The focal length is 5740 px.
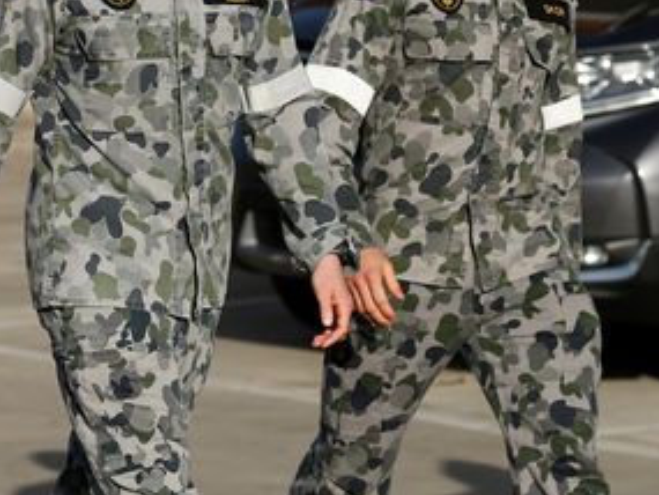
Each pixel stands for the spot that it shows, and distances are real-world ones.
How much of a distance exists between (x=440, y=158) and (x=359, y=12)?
1.04ft

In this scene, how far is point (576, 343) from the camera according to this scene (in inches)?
419

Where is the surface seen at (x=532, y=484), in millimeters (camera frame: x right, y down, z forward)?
(375, 437, 10588)

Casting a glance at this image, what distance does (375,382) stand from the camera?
10.8 meters

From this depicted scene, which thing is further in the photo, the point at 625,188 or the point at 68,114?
the point at 625,188

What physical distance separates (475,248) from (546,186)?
20 centimetres

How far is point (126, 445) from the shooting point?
9633 mm

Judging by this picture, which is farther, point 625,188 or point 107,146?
point 625,188

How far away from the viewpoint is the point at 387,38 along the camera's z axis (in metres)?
10.6

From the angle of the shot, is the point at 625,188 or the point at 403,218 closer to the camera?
the point at 403,218

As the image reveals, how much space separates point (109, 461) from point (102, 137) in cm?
54

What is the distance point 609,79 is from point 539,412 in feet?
20.0

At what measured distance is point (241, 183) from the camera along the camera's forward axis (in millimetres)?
17407

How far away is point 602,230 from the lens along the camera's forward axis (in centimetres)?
1638

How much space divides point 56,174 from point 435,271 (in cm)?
116

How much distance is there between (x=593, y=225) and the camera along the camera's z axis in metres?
16.4

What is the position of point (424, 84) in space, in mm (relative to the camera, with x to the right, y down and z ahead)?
(177, -304, 10695)

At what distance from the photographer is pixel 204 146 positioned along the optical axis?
9.76m

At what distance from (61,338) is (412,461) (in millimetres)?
5717

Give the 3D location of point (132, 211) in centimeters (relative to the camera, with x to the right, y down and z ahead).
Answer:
(-33, -6, 967)

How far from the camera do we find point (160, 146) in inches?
381
